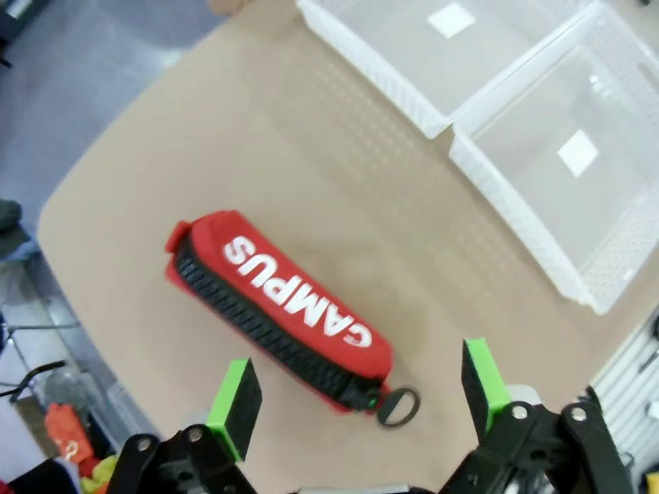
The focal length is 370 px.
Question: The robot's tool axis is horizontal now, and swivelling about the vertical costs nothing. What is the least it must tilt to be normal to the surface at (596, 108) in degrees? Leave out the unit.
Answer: 90

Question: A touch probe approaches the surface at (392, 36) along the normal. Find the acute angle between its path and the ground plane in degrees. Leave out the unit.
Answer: 89

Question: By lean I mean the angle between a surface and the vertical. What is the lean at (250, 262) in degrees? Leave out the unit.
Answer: 33

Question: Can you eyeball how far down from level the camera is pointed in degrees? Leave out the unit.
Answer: 85

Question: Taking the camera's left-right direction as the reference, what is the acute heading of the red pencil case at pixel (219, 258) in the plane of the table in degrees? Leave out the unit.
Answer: 40

